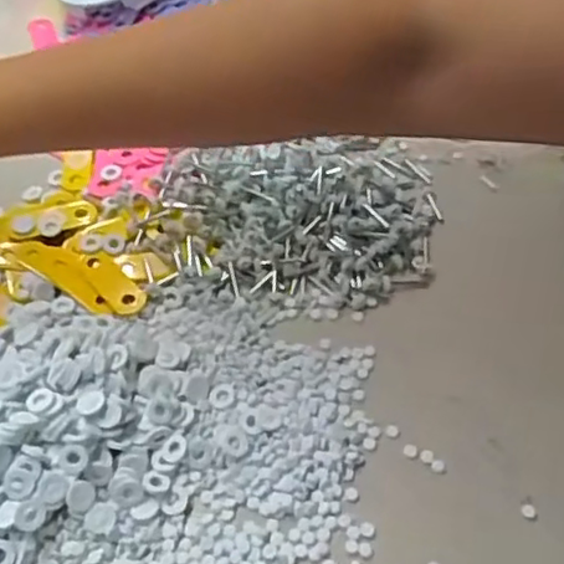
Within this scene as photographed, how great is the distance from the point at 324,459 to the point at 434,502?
6.5 centimetres

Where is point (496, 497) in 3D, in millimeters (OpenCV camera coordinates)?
(119, 120, 433)

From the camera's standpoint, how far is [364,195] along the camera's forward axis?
0.54 metres

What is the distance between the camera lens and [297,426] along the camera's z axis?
45.8cm

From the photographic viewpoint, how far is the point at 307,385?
1.560ft

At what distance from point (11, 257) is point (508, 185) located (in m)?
0.36

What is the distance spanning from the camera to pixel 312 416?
1.519ft

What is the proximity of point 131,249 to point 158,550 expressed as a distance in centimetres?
21.1

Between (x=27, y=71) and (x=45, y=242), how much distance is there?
0.18 m

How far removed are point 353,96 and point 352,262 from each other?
0.557 ft

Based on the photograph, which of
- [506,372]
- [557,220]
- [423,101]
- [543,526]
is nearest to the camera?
[423,101]

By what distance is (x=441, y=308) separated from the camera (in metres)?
0.51

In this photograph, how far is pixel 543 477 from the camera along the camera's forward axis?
438 mm

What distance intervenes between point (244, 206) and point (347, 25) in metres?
0.22

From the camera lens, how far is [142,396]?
1.496 ft

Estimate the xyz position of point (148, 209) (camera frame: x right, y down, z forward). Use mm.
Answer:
(-98, -54, 551)

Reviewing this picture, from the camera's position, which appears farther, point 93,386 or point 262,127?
point 93,386

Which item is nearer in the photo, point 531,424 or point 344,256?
point 531,424

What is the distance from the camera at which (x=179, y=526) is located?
1.413 ft

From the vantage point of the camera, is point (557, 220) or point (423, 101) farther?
point (557, 220)

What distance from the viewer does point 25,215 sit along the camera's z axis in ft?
1.82

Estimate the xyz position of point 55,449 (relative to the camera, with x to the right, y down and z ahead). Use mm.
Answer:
(-126, 92, 425)

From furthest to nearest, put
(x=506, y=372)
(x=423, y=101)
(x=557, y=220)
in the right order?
(x=557, y=220) > (x=506, y=372) > (x=423, y=101)
